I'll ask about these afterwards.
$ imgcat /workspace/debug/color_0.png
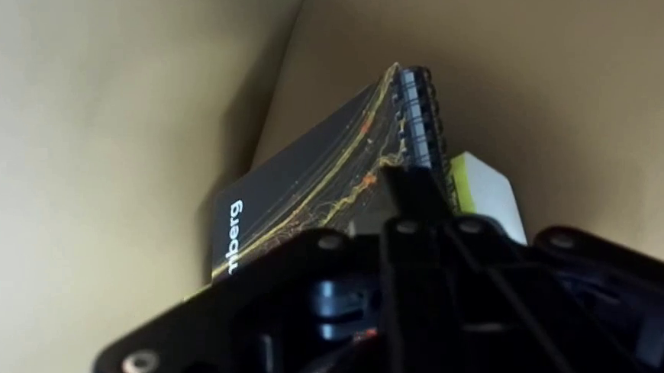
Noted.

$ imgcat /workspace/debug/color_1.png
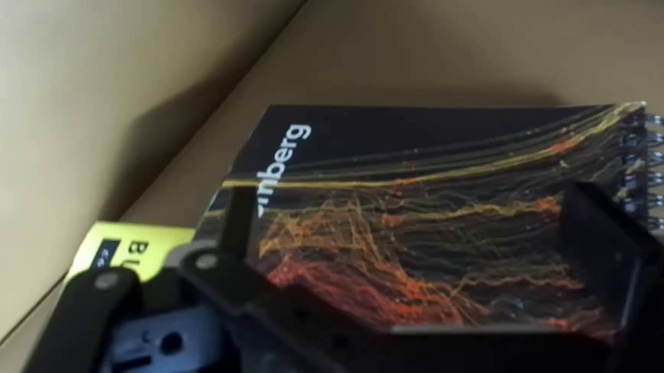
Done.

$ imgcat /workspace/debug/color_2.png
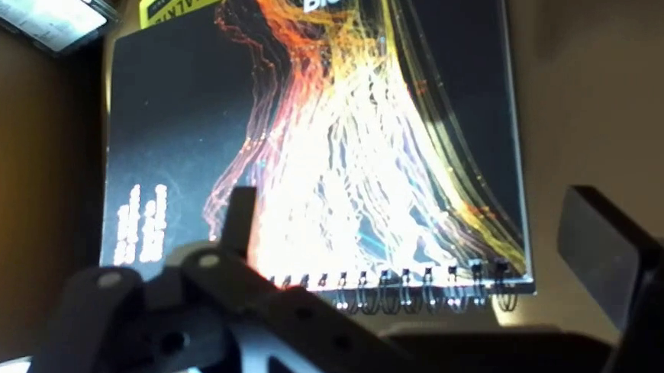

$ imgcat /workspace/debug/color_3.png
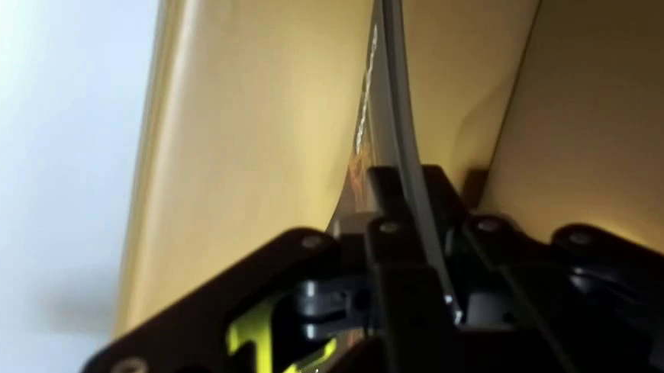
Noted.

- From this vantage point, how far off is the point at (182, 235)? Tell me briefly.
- 0.408 m, roughly.
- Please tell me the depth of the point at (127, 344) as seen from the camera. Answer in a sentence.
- The camera is 0.091 m from the point at (127, 344).
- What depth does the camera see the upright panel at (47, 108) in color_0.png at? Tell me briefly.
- Roughly 0.344 m from the viewpoint.
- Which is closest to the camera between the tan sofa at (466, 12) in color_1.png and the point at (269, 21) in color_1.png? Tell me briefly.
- the tan sofa at (466, 12) in color_1.png
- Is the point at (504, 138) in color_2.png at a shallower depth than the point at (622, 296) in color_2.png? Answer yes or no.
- No.
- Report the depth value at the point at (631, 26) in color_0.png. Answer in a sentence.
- The point at (631, 26) in color_0.png sits about 0.246 m away.
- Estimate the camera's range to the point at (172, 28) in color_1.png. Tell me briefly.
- Estimated at 0.318 m.
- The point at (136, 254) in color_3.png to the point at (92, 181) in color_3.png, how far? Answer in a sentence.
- I'd say 1.317 m.
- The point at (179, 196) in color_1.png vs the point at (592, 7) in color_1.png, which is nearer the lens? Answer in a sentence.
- The point at (592, 7) in color_1.png is nearer.
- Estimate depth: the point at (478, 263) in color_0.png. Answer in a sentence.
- It's about 0.119 m away.
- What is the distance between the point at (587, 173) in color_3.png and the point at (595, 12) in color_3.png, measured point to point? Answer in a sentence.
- That's roughly 0.100 m.
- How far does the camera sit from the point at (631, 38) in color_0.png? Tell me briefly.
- 0.244 m or so.
